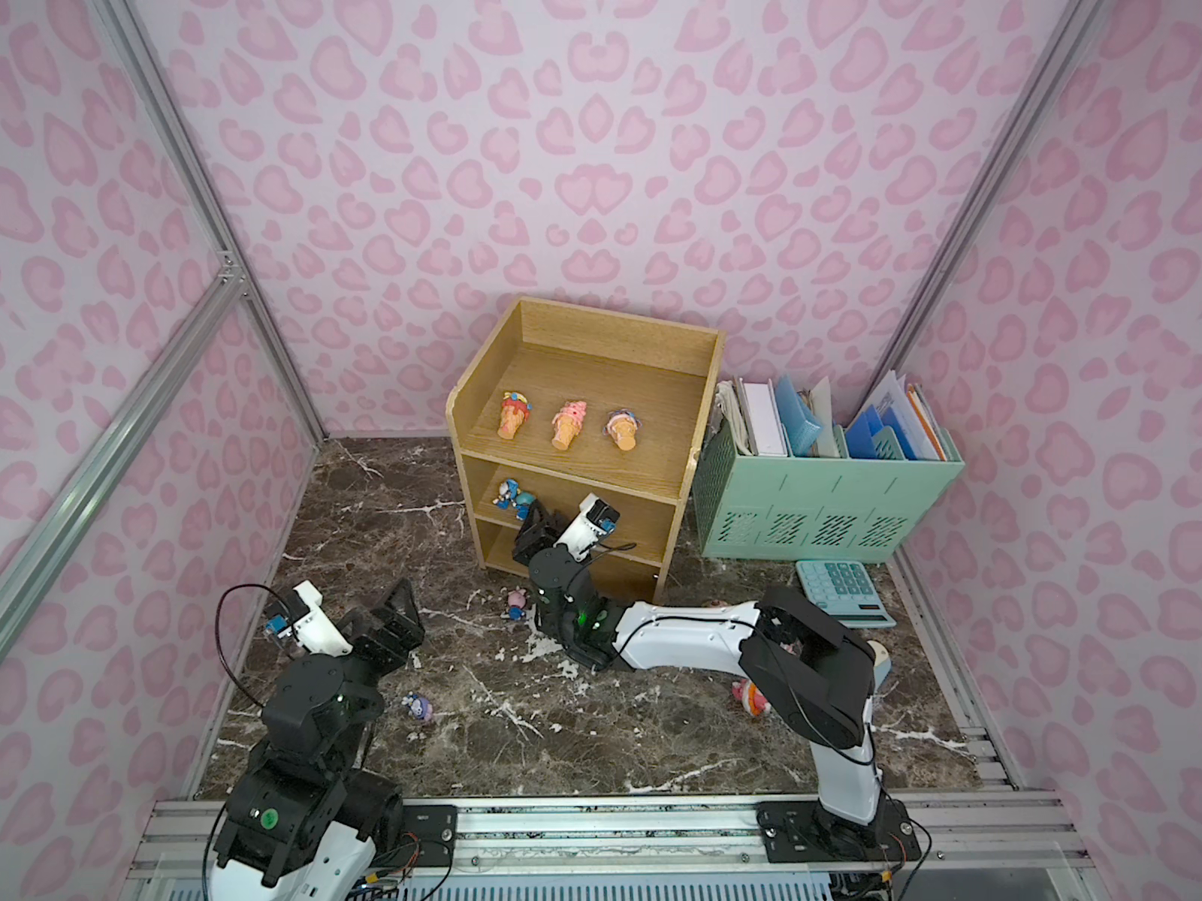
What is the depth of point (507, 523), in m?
0.885
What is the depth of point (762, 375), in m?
1.167
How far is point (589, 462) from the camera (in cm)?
75.5
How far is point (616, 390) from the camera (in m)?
0.843
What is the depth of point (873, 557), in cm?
98.8
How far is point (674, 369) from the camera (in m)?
0.870
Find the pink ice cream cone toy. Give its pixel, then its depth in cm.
(566, 423), 75.7 cm
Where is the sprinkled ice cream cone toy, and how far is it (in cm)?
(516, 409), 77.2 cm
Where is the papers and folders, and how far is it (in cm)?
(773, 417), 88.1 cm
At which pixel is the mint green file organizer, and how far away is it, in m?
(750, 506), 0.909 m
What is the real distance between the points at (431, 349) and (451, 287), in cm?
14.3
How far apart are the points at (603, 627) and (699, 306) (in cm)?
65.9
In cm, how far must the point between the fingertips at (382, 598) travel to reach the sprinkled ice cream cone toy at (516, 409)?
30.2
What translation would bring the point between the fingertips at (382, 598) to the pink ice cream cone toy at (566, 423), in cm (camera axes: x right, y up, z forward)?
23.1, 22.4, 5.0
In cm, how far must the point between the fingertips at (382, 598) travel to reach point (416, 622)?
9.0
